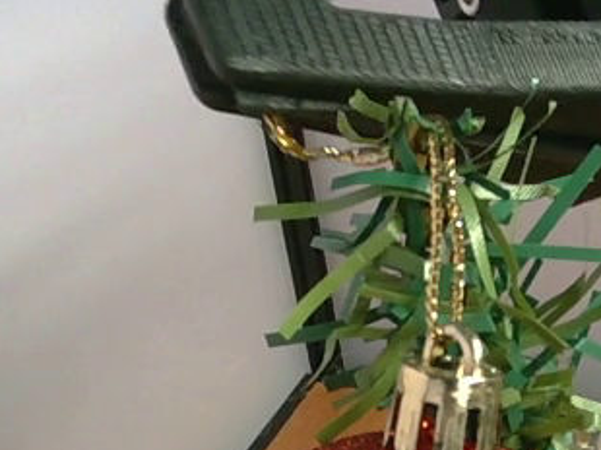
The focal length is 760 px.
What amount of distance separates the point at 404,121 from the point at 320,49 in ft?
0.044

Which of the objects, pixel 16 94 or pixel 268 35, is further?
pixel 16 94

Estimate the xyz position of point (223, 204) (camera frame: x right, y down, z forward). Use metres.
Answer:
(-0.069, -0.017, 0.729)

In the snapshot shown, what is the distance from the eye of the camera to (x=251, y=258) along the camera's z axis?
2.538 ft

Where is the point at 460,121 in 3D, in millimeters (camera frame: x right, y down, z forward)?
(21, -14, 101)

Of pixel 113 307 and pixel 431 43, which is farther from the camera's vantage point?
pixel 113 307

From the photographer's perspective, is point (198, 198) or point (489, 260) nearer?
point (489, 260)

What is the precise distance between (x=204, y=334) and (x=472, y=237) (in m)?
0.639

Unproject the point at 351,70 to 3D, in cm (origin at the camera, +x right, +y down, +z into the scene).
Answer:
(0.6, -1.8, 9.4)

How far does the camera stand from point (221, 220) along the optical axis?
72.6cm

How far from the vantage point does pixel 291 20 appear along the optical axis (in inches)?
3.74

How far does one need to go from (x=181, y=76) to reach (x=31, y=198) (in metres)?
0.186

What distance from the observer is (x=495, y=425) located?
3.17 inches

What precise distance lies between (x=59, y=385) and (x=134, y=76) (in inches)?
9.45

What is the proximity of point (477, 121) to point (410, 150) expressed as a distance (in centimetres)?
1.3

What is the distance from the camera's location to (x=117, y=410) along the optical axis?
615 millimetres

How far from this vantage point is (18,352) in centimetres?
52.8

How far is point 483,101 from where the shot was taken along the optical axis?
0.098 meters

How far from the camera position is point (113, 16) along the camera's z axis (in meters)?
0.596

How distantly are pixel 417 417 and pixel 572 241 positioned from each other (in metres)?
0.661

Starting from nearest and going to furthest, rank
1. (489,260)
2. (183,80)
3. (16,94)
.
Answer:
(489,260), (16,94), (183,80)

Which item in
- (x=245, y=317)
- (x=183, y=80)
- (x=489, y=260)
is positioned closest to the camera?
(x=489, y=260)

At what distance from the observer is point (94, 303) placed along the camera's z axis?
1.928ft
